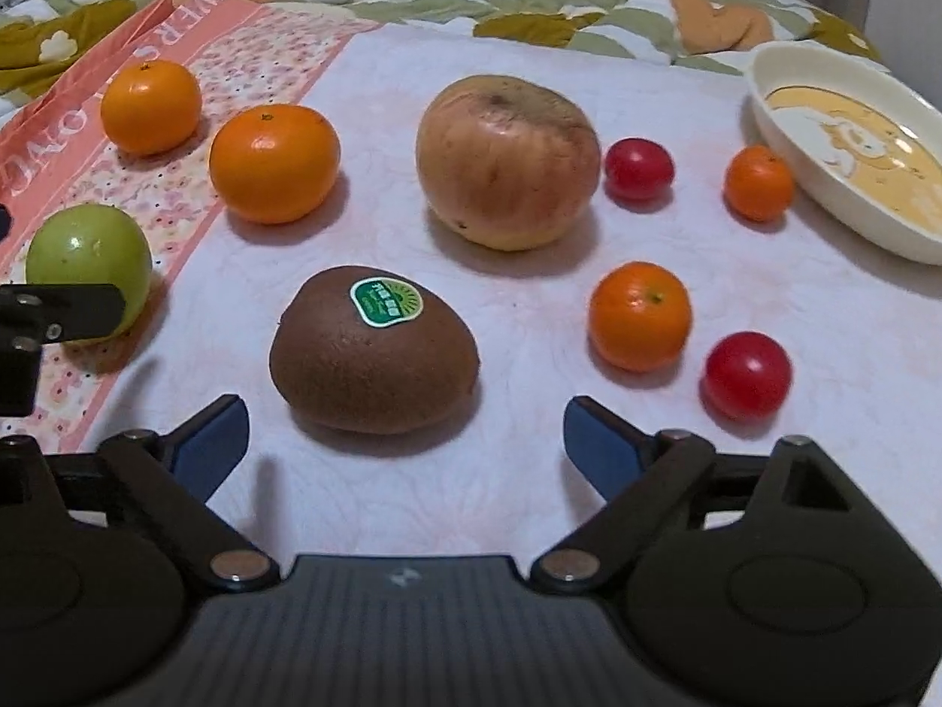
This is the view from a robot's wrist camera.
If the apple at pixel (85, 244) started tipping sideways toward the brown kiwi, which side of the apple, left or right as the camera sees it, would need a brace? right
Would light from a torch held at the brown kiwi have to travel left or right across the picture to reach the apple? left
